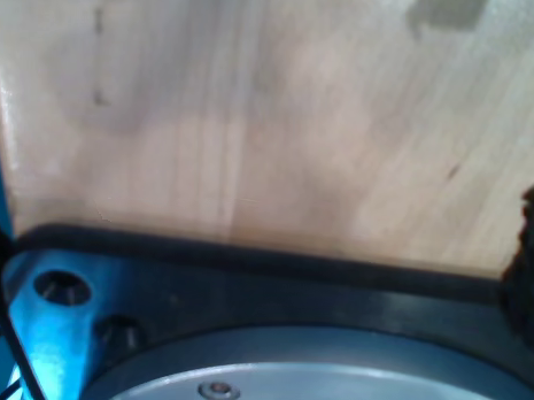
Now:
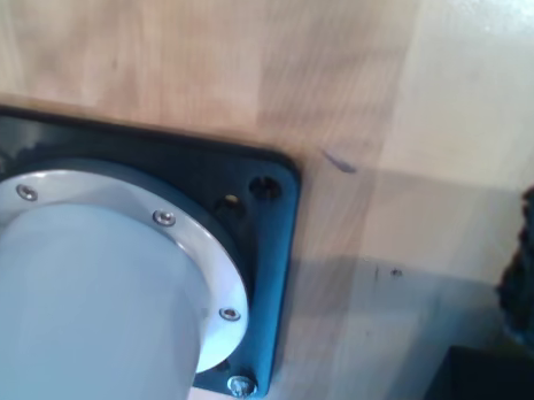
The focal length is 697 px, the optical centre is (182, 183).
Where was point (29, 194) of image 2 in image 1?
[220, 393]
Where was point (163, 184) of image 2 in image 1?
[493, 371]
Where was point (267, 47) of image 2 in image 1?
out of view
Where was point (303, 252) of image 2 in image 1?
out of view
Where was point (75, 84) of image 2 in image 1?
[345, 205]
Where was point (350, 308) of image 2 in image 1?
out of view
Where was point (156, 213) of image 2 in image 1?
out of view
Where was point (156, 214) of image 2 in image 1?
out of view
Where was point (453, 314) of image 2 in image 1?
out of view
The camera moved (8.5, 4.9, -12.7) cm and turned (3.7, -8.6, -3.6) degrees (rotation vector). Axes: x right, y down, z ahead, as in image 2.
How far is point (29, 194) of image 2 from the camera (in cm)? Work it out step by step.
Match in image 1: (220, 393)
Lens distortion: small
With the camera's turn undone = (220, 393) rotated by (-3.7, 8.6, 3.6) degrees = (313, 453)
Parallax in x = 313 − 29 = 284 px
Pixels from centre = 313 − 182 = 131 px
Depth = (focal length × move right − pixels from centre × move ahead) / parallax = (697 × 8.5 − 131 × (-12.7)) / 284 = (5924.5 − (-1663.7)) / 284 = 7588.2 / 284 = 26.7 cm
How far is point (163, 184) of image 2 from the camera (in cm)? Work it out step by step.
Match in image 1: (493, 371)
Lens distortion: small
With the camera's turn undone = (493, 371) rotated by (-3.7, 8.6, 3.6) degrees = (621, 463)
Parallax in x = 621 − 163 = 458 px
Pixels from centre = 621 − 182 = 439 px
Depth = (focal length × move right − pixels from centre × move ahead) / parallax = (697 × 8.5 − 439 × (-12.7)) / 458 = (5924.5 − (-5575.3)) / 458 = 11499.8 / 458 = 25.1 cm
